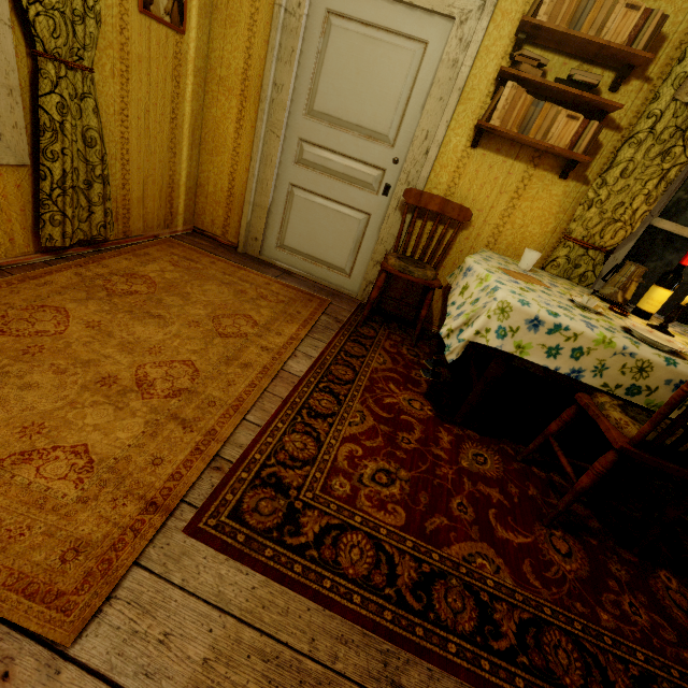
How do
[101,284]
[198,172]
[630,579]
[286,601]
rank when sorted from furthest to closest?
1. [198,172]
2. [101,284]
3. [630,579]
4. [286,601]

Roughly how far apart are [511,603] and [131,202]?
3.46m

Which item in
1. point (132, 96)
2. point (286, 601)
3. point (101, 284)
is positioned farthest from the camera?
point (132, 96)

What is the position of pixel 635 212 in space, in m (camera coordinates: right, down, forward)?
(2.01, -0.91, 2.37)

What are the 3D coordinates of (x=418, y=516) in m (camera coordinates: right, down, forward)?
(0.32, 0.75, 1.49)

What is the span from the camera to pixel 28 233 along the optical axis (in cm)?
214

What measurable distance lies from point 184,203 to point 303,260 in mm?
1253

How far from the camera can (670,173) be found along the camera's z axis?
2248 millimetres

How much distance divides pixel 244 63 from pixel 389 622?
375 centimetres

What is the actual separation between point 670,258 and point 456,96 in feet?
6.64

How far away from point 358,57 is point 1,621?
352 centimetres

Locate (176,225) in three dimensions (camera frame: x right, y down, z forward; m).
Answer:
(-1.62, -1.15, 3.33)

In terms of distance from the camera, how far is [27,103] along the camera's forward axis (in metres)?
1.87

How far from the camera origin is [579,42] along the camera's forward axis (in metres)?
2.08

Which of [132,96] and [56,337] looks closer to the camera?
[56,337]

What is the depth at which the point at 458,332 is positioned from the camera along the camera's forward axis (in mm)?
1820

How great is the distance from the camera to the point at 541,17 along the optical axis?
2.06 m

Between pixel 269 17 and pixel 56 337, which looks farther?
pixel 269 17

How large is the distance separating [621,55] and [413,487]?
2.78 meters

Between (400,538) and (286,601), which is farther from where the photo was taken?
(400,538)

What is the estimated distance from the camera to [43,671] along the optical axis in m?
0.82

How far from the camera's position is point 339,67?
2.69m

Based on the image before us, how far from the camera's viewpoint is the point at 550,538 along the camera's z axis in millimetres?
1610
